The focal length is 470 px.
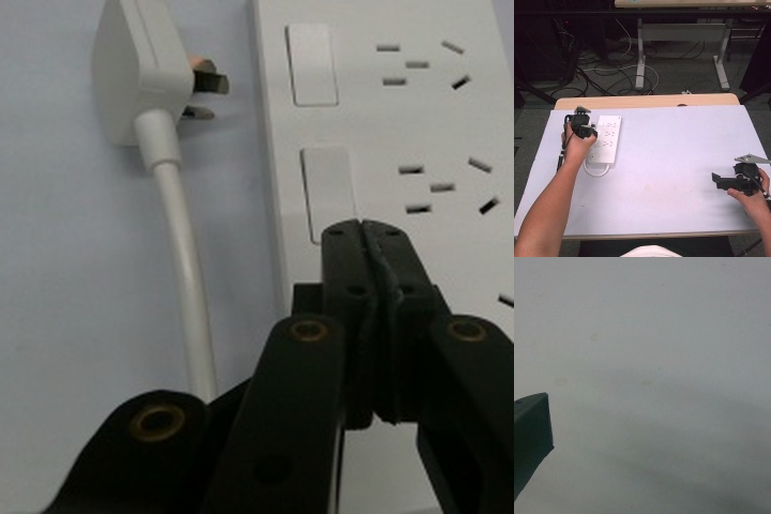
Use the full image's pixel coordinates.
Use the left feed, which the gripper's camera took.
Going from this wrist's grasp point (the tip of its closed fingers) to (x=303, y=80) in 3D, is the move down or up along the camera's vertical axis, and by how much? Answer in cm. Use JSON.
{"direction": "up", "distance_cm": 5.8}

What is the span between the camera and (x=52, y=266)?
0.506ft

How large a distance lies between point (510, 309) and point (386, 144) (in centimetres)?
6.2

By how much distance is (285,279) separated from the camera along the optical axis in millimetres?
129

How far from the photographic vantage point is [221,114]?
0.169 meters

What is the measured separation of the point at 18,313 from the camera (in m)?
0.150

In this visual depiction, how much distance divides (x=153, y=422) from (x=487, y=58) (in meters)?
0.155

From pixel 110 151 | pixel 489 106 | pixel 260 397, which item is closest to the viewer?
pixel 260 397

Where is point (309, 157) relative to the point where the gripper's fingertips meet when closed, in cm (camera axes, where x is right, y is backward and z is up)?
(-1.1, -3.0, 3.2)

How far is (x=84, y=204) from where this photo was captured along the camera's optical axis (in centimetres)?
16.0

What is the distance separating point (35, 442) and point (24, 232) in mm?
63

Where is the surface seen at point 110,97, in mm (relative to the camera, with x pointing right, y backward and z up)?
(-44, -150, 49)

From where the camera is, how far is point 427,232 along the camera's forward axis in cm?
13.3

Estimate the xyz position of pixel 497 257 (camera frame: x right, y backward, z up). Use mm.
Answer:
(73, -131, 0)

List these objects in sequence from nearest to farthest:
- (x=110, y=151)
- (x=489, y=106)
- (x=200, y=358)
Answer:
(x=200, y=358)
(x=489, y=106)
(x=110, y=151)

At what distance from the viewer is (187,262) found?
0.126 meters

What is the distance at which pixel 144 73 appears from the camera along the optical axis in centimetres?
13.1

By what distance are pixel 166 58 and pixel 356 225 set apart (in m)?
0.075

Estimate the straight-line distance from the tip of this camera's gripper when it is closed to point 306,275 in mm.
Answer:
24

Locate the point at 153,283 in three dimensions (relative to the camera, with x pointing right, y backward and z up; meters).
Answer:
(-0.032, -0.153, -0.008)

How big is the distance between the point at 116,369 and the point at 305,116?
3.74 inches

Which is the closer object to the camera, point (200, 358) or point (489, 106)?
point (200, 358)

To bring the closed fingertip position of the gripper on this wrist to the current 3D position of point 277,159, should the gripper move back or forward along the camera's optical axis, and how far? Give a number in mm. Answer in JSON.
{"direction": "forward", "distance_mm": 30}

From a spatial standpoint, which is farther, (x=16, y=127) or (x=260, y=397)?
(x=16, y=127)

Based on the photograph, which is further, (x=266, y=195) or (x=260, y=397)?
(x=266, y=195)

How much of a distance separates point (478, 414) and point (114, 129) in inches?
5.21

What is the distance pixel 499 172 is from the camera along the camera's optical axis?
0.138 metres
